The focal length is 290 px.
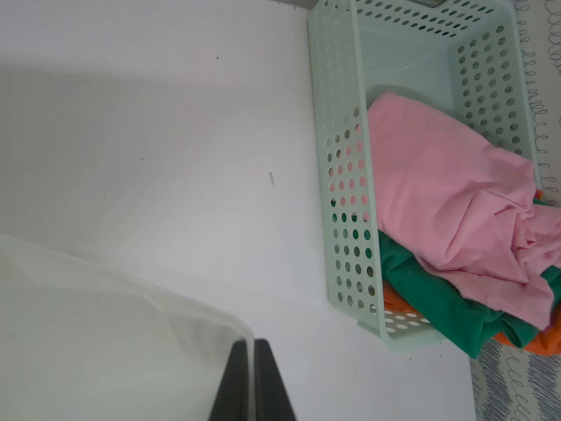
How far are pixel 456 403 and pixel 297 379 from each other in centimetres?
24.3

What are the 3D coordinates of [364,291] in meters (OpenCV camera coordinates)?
(0.073, 0.066, 0.275)

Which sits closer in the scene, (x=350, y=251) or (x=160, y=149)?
(x=160, y=149)

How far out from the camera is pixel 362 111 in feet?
0.855

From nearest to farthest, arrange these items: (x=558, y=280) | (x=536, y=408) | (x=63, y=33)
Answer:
(x=63, y=33), (x=558, y=280), (x=536, y=408)

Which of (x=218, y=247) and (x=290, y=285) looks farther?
(x=290, y=285)

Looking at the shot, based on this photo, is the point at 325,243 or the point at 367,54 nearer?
the point at 325,243

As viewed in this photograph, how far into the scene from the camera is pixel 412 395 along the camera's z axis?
1.272 feet

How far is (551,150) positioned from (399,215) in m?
0.211

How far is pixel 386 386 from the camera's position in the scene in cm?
36.8

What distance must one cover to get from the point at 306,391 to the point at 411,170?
0.235 meters

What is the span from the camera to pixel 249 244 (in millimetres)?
292

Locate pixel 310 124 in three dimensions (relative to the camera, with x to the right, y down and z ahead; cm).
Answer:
(3.3, -9.2, 33.5)

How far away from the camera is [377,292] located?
25.5 centimetres

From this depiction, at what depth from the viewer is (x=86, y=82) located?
231 mm

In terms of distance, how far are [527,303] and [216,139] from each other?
29.7 centimetres

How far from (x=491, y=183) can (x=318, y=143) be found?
174 millimetres

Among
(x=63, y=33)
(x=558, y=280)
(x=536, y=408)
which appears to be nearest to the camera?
(x=63, y=33)

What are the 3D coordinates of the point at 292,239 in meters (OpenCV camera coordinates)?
(0.011, 0.028, 0.315)

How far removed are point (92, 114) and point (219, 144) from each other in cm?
11.5

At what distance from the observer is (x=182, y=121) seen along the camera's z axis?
0.878 ft

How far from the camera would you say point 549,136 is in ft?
1.191

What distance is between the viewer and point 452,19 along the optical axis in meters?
0.382
